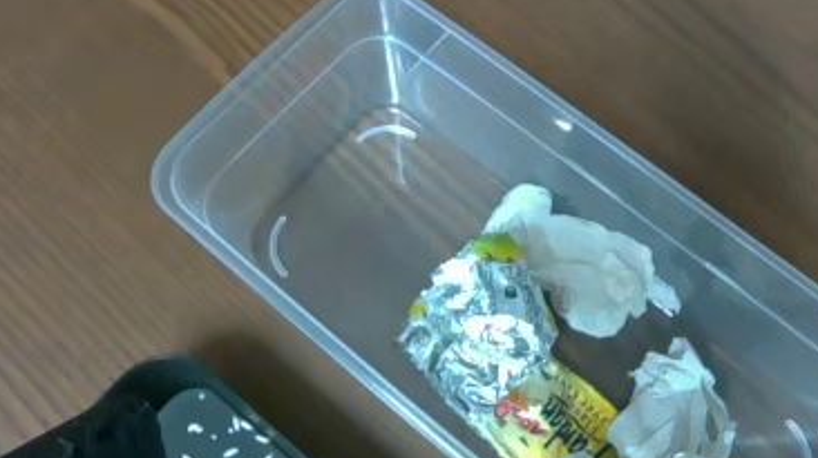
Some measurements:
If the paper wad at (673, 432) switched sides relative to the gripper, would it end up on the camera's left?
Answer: yes
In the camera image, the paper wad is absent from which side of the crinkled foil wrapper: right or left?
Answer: left
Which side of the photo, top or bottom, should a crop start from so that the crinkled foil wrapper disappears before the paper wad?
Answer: top
